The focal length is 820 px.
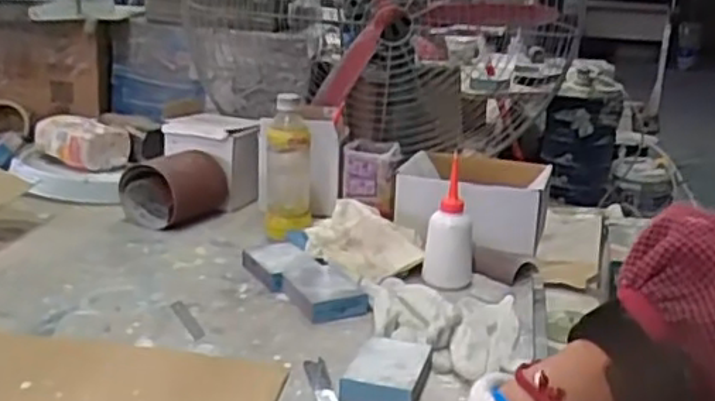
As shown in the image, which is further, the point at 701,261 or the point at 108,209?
the point at 108,209

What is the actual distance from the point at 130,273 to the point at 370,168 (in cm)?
40.0

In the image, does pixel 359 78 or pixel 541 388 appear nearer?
pixel 541 388

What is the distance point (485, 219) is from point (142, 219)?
509mm

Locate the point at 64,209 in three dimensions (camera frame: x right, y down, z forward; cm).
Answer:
(-44.4, 1.4, 126.8)

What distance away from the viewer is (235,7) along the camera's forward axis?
1.505 metres

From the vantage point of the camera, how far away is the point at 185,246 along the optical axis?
3.741 ft

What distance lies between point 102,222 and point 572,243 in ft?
3.748

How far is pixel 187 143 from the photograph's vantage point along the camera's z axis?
1.299 meters

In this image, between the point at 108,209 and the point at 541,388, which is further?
the point at 108,209

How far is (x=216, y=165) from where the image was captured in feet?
4.171

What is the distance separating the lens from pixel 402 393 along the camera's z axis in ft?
2.456

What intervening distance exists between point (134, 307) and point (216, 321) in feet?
0.332

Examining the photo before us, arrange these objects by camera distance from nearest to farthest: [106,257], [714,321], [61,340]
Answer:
1. [714,321]
2. [61,340]
3. [106,257]

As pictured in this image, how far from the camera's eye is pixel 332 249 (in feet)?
3.548

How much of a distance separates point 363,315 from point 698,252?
0.616m

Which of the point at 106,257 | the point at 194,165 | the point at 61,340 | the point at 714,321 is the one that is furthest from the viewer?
the point at 194,165

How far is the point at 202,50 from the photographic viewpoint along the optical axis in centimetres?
157.2

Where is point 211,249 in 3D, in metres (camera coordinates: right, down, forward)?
(-0.202, 0.068, 1.147)

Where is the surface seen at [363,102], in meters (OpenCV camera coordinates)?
(0.013, -0.183, 1.522)

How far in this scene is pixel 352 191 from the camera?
1.263m

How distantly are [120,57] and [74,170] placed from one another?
326 mm

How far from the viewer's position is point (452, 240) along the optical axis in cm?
103.2
